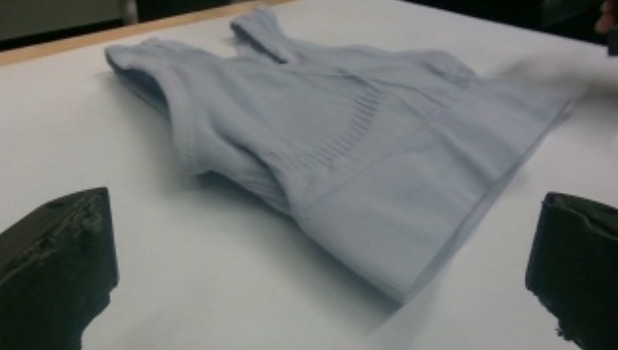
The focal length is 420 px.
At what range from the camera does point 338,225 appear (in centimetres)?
18.6

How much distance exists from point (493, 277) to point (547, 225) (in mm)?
132

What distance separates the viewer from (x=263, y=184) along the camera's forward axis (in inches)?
8.28

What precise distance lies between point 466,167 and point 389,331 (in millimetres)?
128

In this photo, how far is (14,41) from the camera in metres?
1.592

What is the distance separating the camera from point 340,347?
165 millimetres

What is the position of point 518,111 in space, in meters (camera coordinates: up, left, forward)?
(0.048, -0.159, 0.332)

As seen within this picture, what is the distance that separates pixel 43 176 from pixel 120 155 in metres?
0.046

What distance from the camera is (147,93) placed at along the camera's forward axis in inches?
12.97

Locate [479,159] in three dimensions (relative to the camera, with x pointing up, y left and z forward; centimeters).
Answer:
(0.9, -10.3, 26.2)

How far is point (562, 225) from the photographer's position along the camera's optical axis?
0.083 meters

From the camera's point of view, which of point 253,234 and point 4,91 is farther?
point 4,91

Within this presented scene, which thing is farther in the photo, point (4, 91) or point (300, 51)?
point (300, 51)

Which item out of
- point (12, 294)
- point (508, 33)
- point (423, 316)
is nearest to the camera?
point (12, 294)

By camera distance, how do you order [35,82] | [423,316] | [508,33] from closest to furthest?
[423,316] < [35,82] < [508,33]

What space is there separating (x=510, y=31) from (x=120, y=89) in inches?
20.26

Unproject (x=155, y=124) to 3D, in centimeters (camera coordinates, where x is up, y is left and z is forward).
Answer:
(3.6, 11.1, 29.6)

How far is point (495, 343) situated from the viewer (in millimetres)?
174

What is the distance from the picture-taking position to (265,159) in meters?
0.208

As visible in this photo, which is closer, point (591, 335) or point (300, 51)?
point (591, 335)

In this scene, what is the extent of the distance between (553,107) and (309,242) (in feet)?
0.867

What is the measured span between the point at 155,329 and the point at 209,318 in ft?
0.072

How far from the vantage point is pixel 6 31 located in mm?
1555
